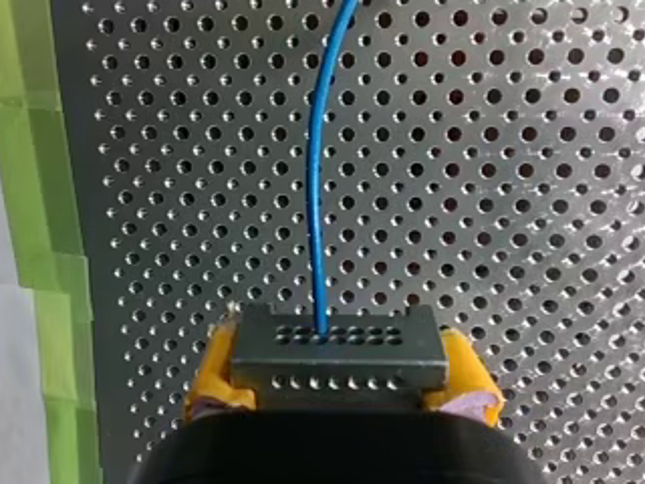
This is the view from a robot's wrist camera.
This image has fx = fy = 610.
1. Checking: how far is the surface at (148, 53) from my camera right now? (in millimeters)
357 mm
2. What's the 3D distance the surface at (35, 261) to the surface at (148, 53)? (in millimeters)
159 mm
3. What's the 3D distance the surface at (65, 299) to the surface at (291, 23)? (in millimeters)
234 mm
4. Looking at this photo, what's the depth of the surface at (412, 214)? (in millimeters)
357 mm
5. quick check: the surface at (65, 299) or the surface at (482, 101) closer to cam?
The surface at (482, 101)
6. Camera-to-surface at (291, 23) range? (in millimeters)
339 mm
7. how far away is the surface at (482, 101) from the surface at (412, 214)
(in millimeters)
74 mm
